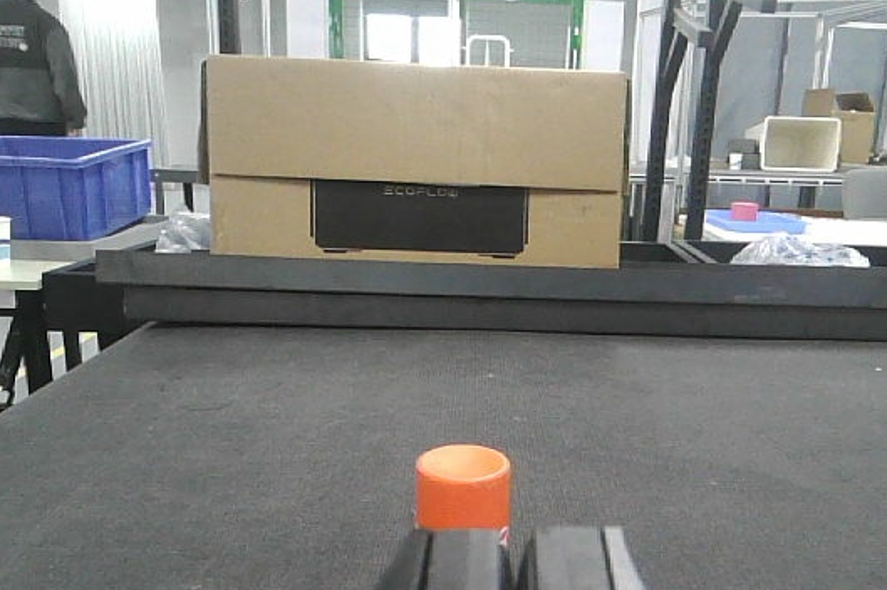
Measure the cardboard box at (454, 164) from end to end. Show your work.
True size ≈ 44.3 cm
Endpoints: (210, 154), (623, 172)
Apparent size = √((623 - 210)² + (172 - 154)²) = 413 px
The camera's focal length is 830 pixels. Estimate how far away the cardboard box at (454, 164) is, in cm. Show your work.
Distance = focal length · true size / apparent size = 830 · 44.3 / 413 = 89.0 cm
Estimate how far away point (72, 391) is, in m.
0.705
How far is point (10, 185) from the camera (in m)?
1.350
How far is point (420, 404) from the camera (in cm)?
68.7
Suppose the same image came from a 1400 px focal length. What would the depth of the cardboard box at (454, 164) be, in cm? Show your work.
Distance = focal length · true size / apparent size = 1400 · 44.3 / 413 = 150.2 cm
